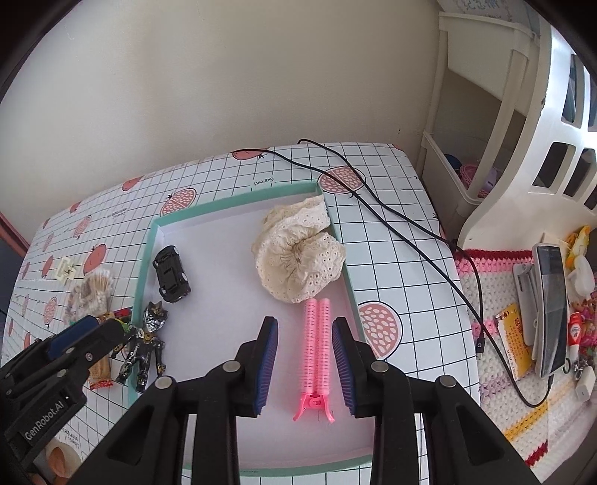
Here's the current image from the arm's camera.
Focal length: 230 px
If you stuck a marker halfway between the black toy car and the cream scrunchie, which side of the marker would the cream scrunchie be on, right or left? right
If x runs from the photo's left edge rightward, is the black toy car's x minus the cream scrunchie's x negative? yes
